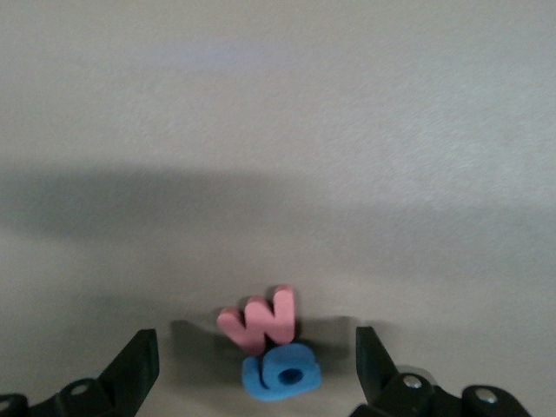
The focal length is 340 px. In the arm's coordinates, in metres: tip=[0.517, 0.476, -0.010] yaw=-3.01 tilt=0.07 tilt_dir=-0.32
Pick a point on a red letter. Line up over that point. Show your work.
Red letter: at (259, 321)
Going straight down, the gripper lands at: (257, 332)
Gap right in the image ~ 0.002 m
Gap up in the image ~ 0.011 m
Image right, in the arm's axes = (cos(yaw), sin(yaw)) = (cos(-3.01), sin(-3.01)) = (-0.991, -0.131)
Image up, in the arm's axes = (-sin(yaw), cos(yaw)) = (0.131, -0.991)
Move = gap right * image right + gap up * image up = 0.002 * (-0.991, -0.131) + 0.011 * (0.131, -0.991) = (-0.001, -0.011) m
Target = tip + move = (0.517, 0.476) + (-0.001, -0.011) = (0.516, 0.465) m
Length of the move = sqrt((-0.001)**2 + (-0.011)**2) = 0.011 m
Lined up before moving (within 0.02 m)? 0.011 < 0.02, so yes
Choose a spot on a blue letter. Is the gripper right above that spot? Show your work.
Blue letter: at (280, 374)
Going straight down, the gripper lands at: (257, 332)
Gap right in the image ~ 0.011 m
Gap up in the image ~ -0.015 m
Image right, in the arm's axes = (cos(yaw), sin(yaw)) = (cos(-3.01), sin(-3.01)) = (-0.991, -0.131)
Image up, in the arm's axes = (-sin(yaw), cos(yaw)) = (0.131, -0.991)
Move = gap right * image right + gap up * image up = 0.011 * (-0.991, -0.131) + (-0.015) * (0.131, -0.991) = (-0.013, 0.013) m
Target = tip + move = (0.517, 0.476) + (-0.013, 0.013) = (0.504, 0.489) m
Length of the move = sqrt((-0.013)**2 + 0.013**2) = 0.018 m
Lined up (within 0.02 m)? 0.018 < 0.02, so yes
